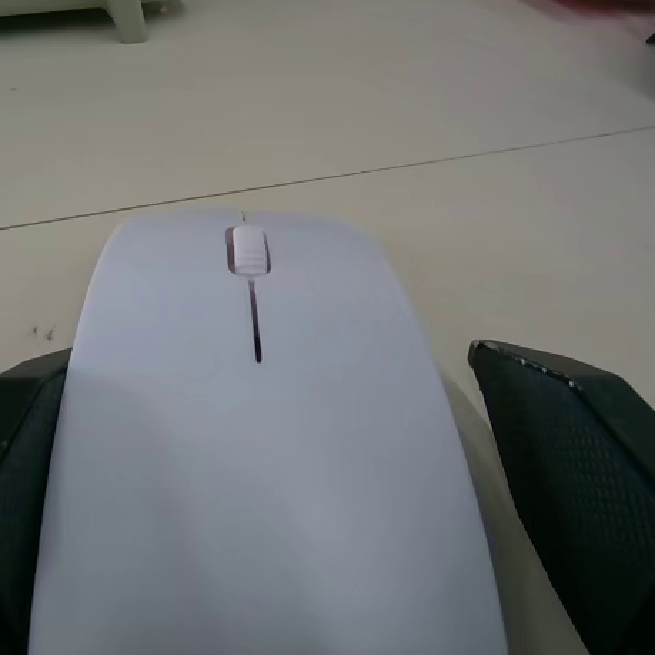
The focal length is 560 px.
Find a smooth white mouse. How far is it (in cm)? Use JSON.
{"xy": [260, 493], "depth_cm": 7.1}
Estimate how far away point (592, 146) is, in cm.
18.1
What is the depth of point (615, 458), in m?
0.064
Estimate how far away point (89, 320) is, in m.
0.093
